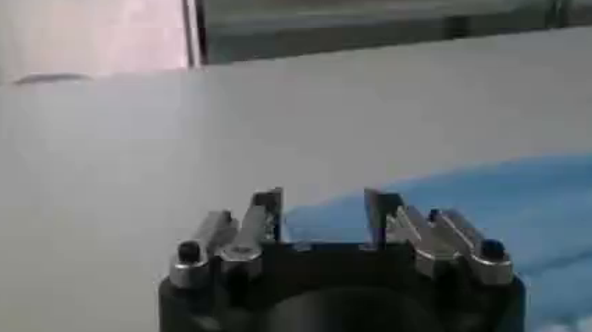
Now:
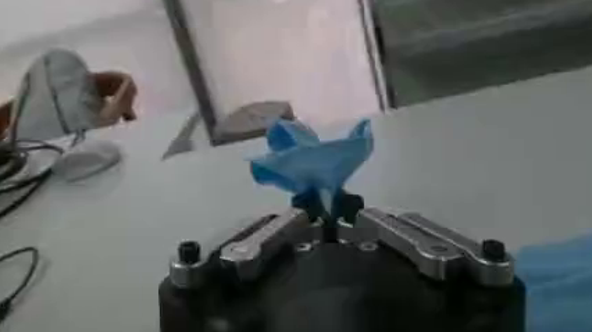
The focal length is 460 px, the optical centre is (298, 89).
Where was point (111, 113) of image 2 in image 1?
out of view
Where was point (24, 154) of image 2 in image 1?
out of view
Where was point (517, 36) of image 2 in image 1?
[326, 37]
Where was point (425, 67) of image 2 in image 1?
[241, 55]
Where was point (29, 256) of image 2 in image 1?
out of view
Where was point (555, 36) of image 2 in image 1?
[357, 42]
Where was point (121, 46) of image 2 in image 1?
out of view
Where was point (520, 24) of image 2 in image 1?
[332, 20]
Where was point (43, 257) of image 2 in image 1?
out of view
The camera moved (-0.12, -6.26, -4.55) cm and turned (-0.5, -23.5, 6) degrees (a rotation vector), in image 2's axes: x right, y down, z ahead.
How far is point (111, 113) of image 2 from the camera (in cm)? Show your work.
In image 1: out of view, so can't triangulate
Depth by eye ≈ 129.0 cm
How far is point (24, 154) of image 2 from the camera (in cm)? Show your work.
In image 1: out of view, so can't triangulate
Depth by eye ≈ 78.5 cm
